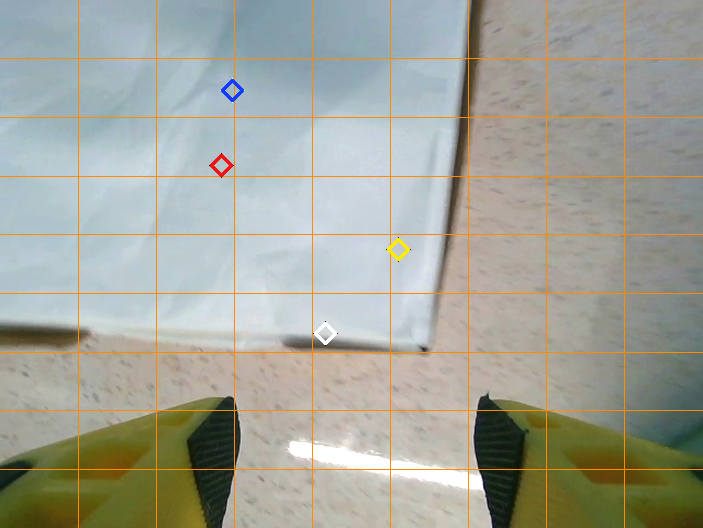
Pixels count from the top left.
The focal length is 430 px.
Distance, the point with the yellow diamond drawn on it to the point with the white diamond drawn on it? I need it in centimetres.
4.6

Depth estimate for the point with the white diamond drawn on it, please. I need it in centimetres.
17.6

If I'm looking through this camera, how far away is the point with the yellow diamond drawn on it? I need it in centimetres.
17.4

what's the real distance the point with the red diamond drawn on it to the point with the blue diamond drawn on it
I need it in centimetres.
2.7

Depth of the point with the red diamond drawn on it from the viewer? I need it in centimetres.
15.7

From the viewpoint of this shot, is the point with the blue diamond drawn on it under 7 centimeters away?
no

